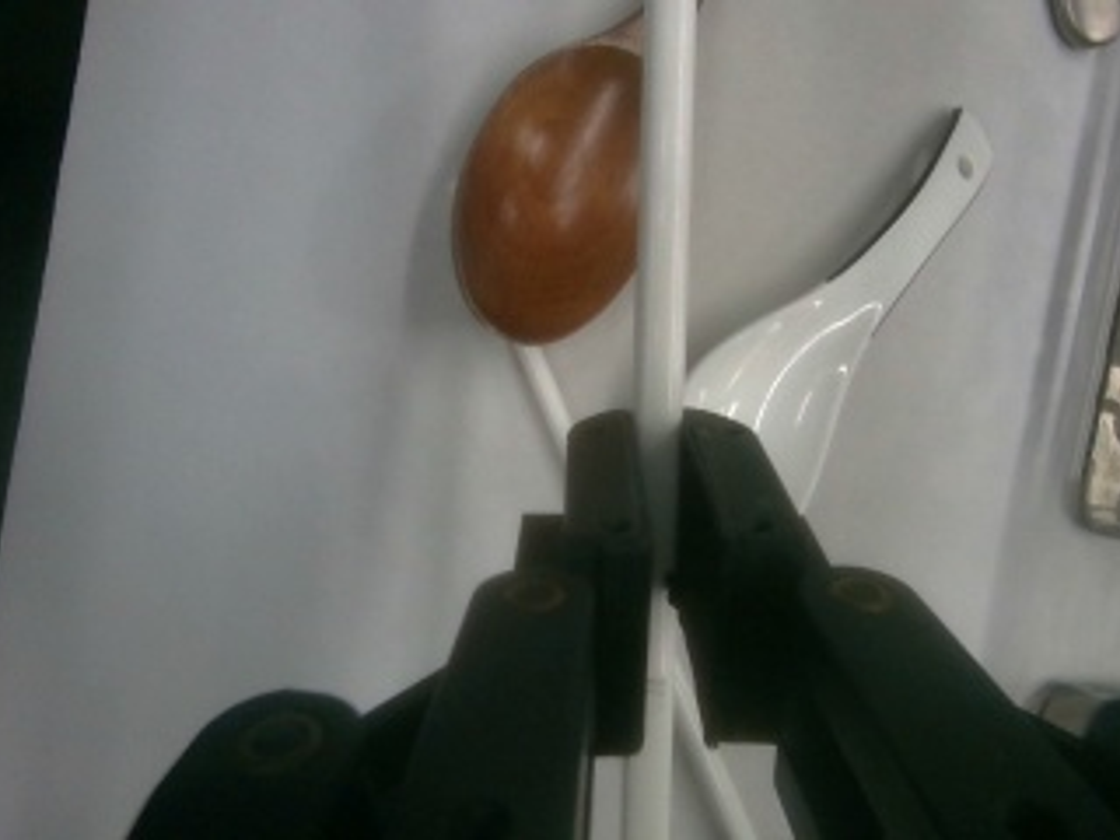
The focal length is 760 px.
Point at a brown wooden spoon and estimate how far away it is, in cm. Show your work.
Location: (547, 194)
Opposite edges: (542, 345), (549, 54)
Apparent size = sqrt((549 - 542)^2 + (345 - 54)^2) = 291 px
Actual size: about 5.6 cm
Distance from the camera = focal length * actual size / apparent size = 760 * 5.6 / 291 = 14.6 cm
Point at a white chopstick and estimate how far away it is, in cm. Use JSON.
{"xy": [663, 211], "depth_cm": 9.0}
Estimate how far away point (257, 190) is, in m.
0.14
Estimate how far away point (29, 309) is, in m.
0.15
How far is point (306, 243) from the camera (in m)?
0.15
